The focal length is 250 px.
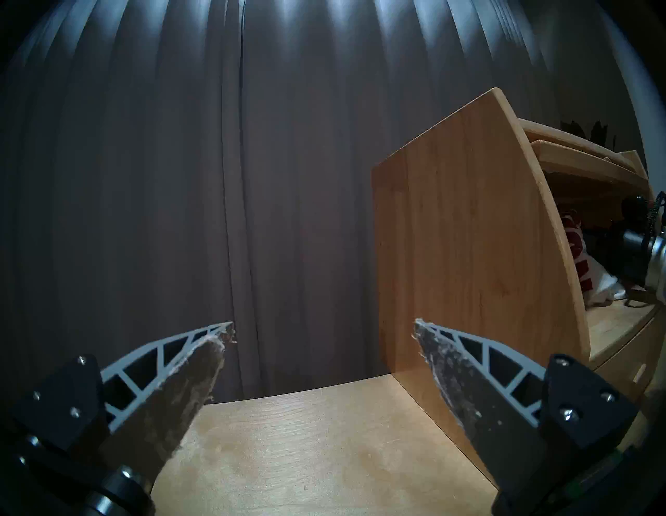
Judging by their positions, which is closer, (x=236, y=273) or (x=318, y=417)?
(x=318, y=417)

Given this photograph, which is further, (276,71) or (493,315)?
(276,71)

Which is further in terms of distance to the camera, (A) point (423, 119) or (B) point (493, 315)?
(A) point (423, 119)

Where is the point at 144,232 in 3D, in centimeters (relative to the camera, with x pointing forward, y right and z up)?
(83.0, -65.4, 8.4)

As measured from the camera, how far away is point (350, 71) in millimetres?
1005

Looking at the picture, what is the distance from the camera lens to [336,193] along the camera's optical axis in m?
1.005

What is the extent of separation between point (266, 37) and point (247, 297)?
1.063 meters

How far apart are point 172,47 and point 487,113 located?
1.192 metres

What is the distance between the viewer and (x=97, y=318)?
797mm

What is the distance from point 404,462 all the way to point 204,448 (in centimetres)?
25.2

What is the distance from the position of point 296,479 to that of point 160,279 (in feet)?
2.771

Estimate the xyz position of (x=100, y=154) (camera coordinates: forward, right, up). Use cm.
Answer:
(77.4, -84.2, 37.6)

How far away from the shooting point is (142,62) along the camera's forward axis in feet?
2.583

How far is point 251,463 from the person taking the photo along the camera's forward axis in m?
0.268

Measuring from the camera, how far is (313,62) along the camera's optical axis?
0.971 m

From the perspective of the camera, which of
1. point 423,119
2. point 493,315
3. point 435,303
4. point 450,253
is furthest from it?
point 423,119

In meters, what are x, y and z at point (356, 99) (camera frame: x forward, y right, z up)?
(1.016, 0.115, 0.665)

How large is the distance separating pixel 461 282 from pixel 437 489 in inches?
8.77

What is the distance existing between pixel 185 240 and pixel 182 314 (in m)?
0.269

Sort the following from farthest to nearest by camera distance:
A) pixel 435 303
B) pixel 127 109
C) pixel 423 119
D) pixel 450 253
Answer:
pixel 423 119 → pixel 127 109 → pixel 435 303 → pixel 450 253

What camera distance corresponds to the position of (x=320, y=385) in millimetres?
1013

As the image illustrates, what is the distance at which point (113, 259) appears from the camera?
31.79 inches

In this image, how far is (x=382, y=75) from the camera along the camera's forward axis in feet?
3.379
